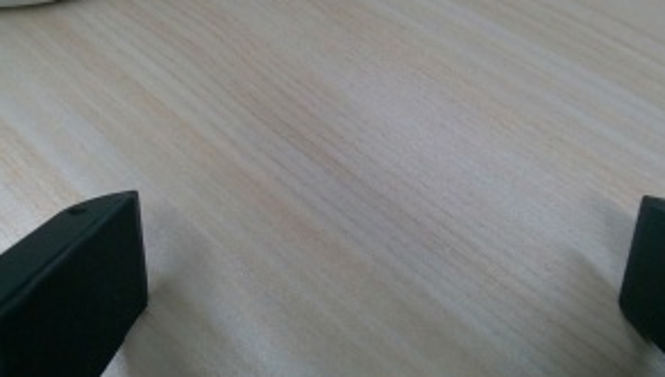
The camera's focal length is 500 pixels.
How far does the surface at (230, 280) lie from the point of view of this shot?
0.100 m
How far is the surface at (268, 312) from where the picture was taken?
0.097 m
distance camera the surface at (377, 250)
0.103 m
